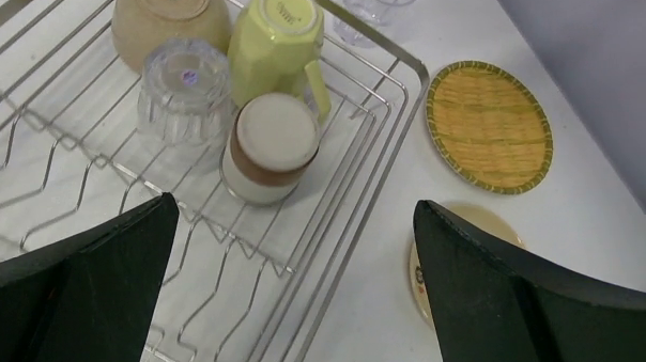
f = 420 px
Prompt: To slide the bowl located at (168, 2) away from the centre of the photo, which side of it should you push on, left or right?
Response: right

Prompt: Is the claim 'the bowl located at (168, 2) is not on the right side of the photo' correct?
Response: yes

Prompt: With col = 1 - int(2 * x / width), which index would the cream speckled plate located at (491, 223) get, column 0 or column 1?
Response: column 0

